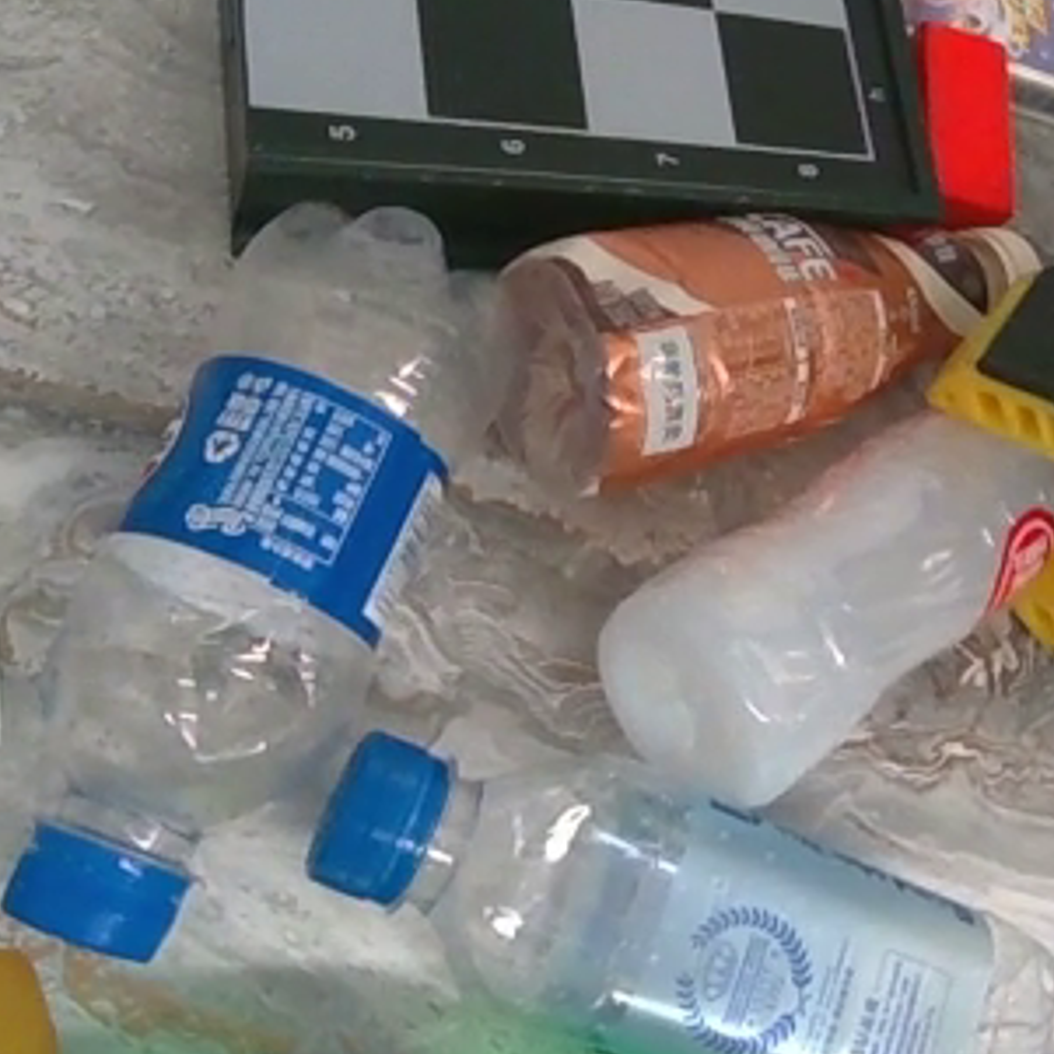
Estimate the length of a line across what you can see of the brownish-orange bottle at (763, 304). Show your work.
Physical span ≈ 5.4 cm
Opposite edges: (752, 216), (780, 438)
Span in the image = √((780 − 752)² + (438 − 216)²) = 224 px
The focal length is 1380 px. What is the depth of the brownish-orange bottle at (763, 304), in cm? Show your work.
Distance from the camera = focal length × physical span / span in the image = 1380 × 5.4 / 224 = 33.3 cm
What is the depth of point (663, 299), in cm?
30.5
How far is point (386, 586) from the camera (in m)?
0.279
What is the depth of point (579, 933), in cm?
26.8
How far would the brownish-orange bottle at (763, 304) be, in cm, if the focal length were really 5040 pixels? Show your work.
Distance from the camera = focal length × physical span / span in the image = 5040 × 5.4 / 224 = 121.5 cm
